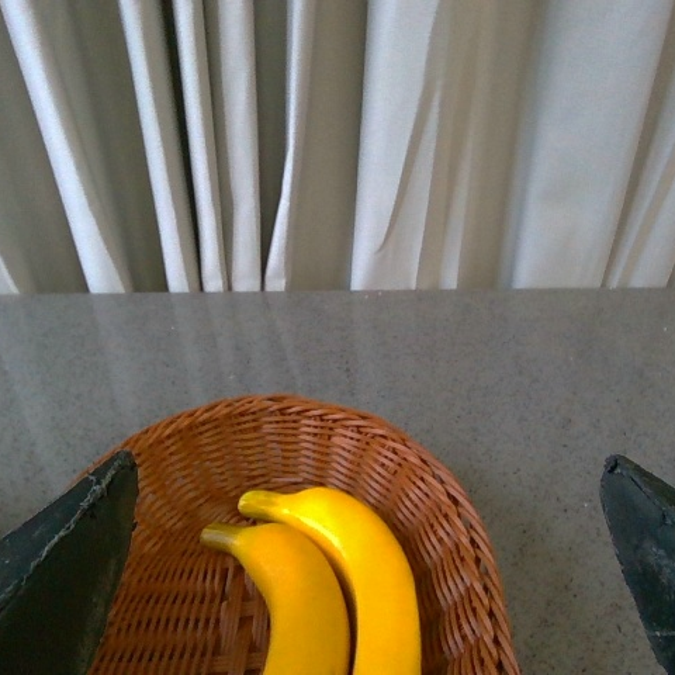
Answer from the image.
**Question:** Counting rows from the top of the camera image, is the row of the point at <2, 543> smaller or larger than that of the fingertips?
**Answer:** Larger

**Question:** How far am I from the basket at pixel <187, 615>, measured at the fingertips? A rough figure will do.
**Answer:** About 0.26 m

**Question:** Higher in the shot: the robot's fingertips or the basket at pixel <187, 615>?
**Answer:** The robot's fingertips

